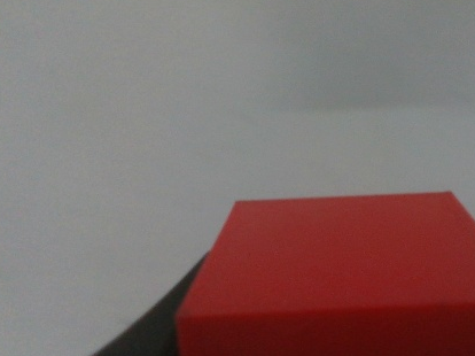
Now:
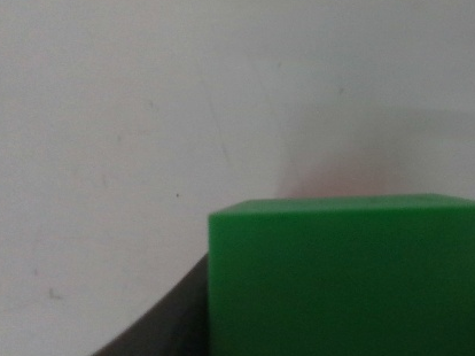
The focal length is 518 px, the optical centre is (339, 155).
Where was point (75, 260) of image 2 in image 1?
[149, 280]
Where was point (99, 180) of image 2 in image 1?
[168, 195]
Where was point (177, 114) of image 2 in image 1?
[250, 118]
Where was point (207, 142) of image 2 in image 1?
[286, 151]
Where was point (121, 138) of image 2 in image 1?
[189, 147]
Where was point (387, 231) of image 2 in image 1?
moved
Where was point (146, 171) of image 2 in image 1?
[220, 184]
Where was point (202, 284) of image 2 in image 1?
on the gripper
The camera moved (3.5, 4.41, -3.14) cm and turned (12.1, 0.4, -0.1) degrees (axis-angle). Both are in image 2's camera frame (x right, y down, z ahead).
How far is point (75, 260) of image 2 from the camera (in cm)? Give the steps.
In image 1: (149, 280)
Lens distortion: small
Without the rotation = (149, 280) rotated by (-12.1, -0.4, 0.1) degrees = (129, 404)
Parallax in y = 404 - 260 = 144 px
Pixels from centre = 404 - 155 = 249 px
Depth = (focal length · move down - pixels from centre · move ahead) / parallax = (518 · 4.41 - 249 · (-3.14)) / 144 = (2284.38 - (-781.86)) / 144 = 3066.24 / 144 = 21.3 cm
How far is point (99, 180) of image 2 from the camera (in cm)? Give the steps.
In image 1: (168, 195)
Lens distortion: small
Without the rotation = (168, 195) rotated by (-12.1, -0.4, 0.1) degrees = (157, 309)
Parallax in y = 309 - 180 = 129 px
Pixels from centre = 309 - 155 = 154 px
Depth = (focal length · move down - pixels from centre · move ahead) / parallax = (518 · 4.41 - 154 · (-3.14)) / 129 = (2284.38 - (-483.56)) / 129 = 2767.94 / 129 = 21.5 cm
